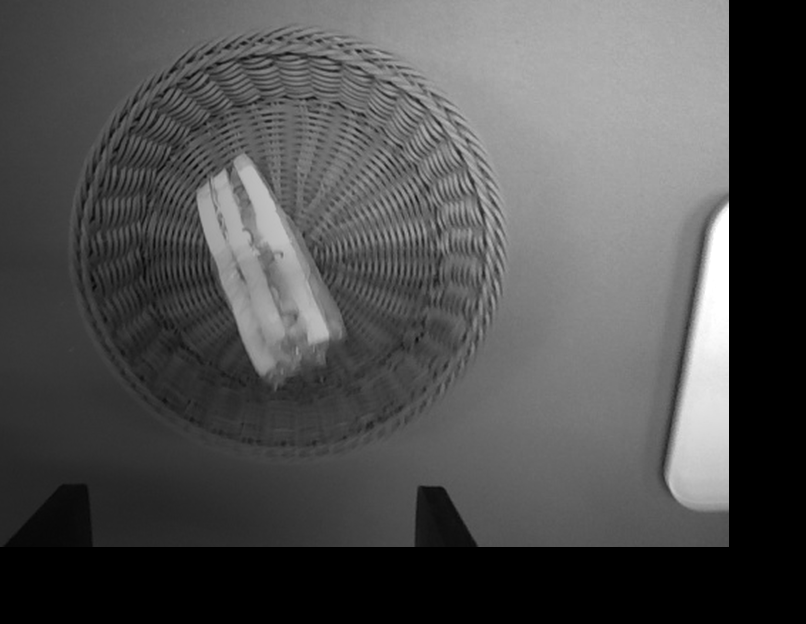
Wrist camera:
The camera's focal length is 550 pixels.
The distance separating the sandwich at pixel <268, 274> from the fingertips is 7.1in.
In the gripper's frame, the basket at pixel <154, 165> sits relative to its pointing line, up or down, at 4.7in up.
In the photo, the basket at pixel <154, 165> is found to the left of the gripper.
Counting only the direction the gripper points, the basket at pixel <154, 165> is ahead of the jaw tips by 9.7in.
